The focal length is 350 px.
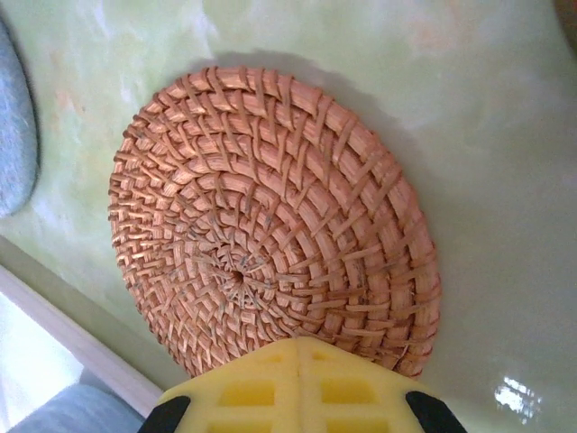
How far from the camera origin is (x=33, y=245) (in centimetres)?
16.9

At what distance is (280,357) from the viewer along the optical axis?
78 mm

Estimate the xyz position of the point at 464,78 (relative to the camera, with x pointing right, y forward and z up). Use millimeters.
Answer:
(32, 64, 25)

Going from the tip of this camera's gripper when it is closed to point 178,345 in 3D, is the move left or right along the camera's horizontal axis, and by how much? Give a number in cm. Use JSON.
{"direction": "left", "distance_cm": 4.1}

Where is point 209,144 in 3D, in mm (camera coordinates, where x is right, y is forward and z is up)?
(-21, 92, 19)

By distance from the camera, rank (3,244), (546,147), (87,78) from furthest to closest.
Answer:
1. (3,244)
2. (87,78)
3. (546,147)

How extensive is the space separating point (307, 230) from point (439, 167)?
3.2 cm

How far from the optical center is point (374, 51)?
0.231 feet

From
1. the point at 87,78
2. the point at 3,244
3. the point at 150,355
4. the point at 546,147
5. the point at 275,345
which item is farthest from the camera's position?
the point at 3,244

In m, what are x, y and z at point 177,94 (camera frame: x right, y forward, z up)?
(-0.030, 0.093, 0.033)

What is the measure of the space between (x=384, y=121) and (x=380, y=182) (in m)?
0.013

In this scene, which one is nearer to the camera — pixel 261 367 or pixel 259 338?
pixel 261 367

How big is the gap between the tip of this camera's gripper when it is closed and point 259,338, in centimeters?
1.5

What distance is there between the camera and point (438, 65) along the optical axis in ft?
0.215

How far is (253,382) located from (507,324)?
0.054m

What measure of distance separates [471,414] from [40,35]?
0.574 feet

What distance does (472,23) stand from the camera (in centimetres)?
6.1

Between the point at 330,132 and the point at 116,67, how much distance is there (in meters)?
0.076

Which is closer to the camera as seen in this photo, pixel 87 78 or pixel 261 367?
pixel 261 367

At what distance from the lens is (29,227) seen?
6.55 inches

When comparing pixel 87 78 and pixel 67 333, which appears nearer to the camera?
pixel 87 78

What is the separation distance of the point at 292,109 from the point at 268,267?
0.134 feet

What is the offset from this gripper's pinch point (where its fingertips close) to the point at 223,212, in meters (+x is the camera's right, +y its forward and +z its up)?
(-0.020, 0.003, 0.038)

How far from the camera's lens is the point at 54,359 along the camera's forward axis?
188 millimetres

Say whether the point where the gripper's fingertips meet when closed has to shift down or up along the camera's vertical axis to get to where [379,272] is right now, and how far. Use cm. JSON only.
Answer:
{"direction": "up", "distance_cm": 2.4}

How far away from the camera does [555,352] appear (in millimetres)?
69

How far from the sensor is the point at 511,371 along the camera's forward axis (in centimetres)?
7.4
